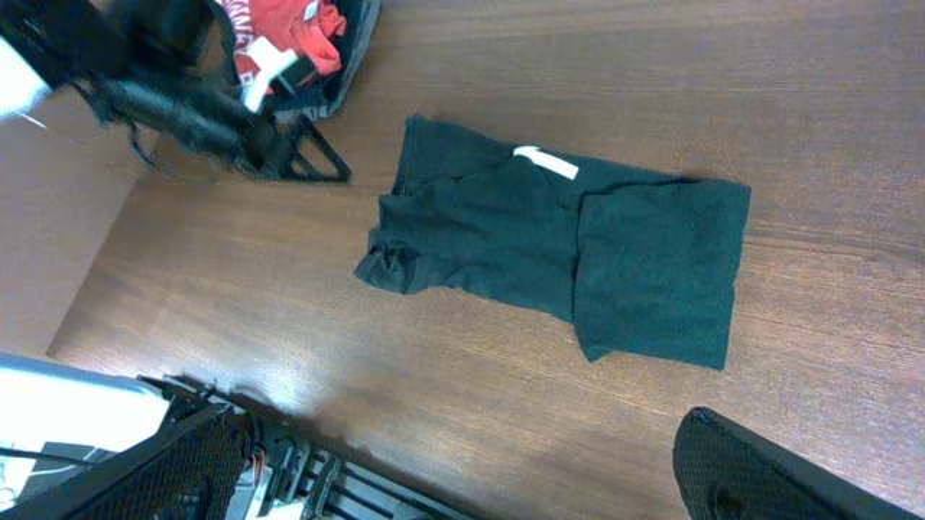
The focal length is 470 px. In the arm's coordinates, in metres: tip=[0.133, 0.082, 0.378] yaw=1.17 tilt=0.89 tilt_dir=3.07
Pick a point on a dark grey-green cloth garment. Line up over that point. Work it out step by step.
Dark grey-green cloth garment: at (604, 250)
Where the gripper would land: (617, 451)
Error right in the image ≈ 0.012 m (measured parallel to the ground, though from here the point appears left of the landing spot)
Error up in the image ≈ 0.187 m
Image right, in the arm's axes = (cos(yaw), sin(yaw)) = (cos(1.17), sin(1.17)) = (0.390, 0.921)
Image up, in the arm's axes = (-sin(yaw), cos(yaw)) = (-0.921, 0.390)
Move = error right × image right + error up × image up = 0.012 × (0.390, 0.921) + 0.187 × (-0.921, 0.390) = (-0.168, 0.084) m
Target = tip + move = (0.133, 0.082) + (-0.168, 0.084) = (-0.035, 0.166) m
Length of the move = √((-0.168)² + 0.084²) = 0.188 m
Already lined up (within 0.02 m)? 0.188 ≥ 0.02, so no
